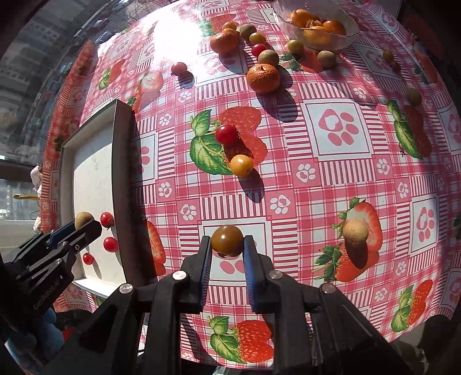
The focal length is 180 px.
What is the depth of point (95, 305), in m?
0.244
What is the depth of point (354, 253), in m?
0.142
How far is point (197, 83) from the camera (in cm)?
20.0
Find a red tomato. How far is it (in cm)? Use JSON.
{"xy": [226, 133], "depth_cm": 16.7}
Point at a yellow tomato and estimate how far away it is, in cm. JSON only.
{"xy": [241, 165], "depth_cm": 16.2}
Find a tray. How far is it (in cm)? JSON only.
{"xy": [124, 172], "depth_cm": 20.7}
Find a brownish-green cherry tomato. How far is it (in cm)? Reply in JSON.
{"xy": [227, 236], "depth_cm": 10.9}
